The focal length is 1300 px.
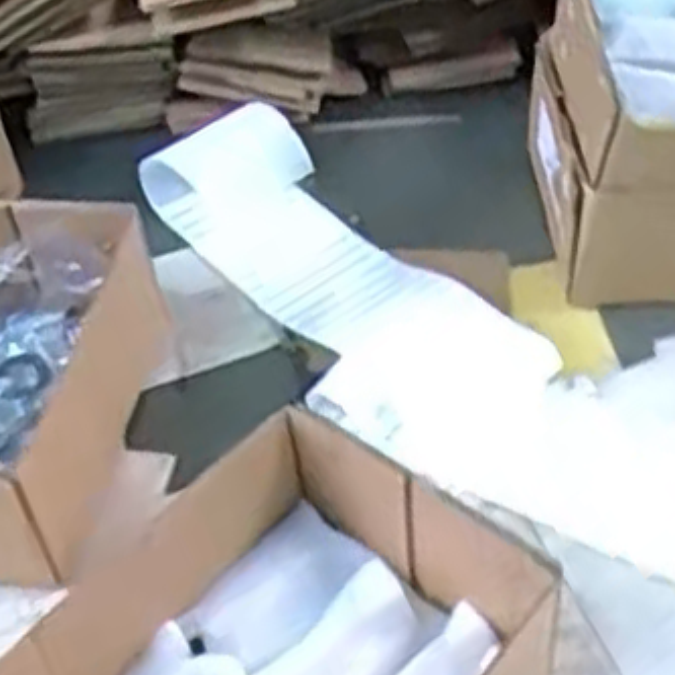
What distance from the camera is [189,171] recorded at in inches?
32.58

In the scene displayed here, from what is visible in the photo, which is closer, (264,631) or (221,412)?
(264,631)

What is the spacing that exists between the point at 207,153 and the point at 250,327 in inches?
5.11

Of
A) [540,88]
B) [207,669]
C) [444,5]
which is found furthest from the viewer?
[444,5]

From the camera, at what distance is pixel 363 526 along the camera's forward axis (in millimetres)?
600

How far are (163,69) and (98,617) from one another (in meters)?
0.40

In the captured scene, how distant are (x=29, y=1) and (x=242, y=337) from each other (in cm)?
25.2

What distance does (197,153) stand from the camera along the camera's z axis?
0.83m

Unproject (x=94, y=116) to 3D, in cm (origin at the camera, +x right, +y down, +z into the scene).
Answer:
(-16.4, -14.9, 88.2)

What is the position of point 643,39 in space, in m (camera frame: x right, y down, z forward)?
(0.173, -0.169, 0.716)

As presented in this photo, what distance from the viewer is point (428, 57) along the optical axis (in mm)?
908

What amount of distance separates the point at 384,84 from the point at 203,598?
0.43m

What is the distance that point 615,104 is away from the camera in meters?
0.66

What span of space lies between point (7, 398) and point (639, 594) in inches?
13.67

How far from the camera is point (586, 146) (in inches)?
26.88

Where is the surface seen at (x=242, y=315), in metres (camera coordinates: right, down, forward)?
(-0.055, -0.013, 0.763)

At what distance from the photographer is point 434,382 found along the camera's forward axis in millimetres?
704

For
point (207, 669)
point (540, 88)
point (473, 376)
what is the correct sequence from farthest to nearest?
1. point (540, 88)
2. point (473, 376)
3. point (207, 669)

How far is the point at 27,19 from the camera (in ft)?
2.69

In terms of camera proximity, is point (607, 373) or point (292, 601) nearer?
point (292, 601)

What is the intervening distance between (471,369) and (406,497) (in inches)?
5.70

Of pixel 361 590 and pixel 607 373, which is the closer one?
pixel 361 590

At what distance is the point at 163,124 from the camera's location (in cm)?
89.3
